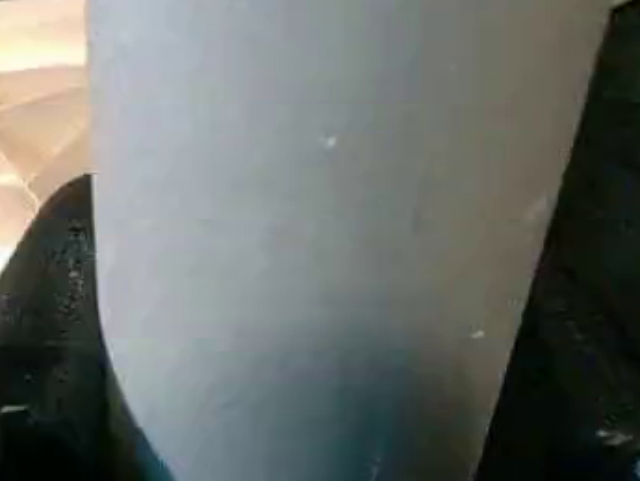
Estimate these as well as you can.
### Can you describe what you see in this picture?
A smooth, pale grey surface with a few small light specks fills most of the blurry view, with dark areas on both sides and a bright tan patch at the upper left.

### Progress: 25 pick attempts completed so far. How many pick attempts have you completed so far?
25 pick attempts

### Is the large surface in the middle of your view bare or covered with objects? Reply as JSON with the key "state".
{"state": "bare"}

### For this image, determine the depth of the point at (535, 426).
7.3 centimeters.

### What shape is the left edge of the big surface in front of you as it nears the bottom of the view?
It curves inward towards the bottom.

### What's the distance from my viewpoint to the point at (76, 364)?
The camera is 6.8 centimeters from the point at (76, 364).

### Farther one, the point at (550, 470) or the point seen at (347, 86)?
My answer is the point at (550, 470).

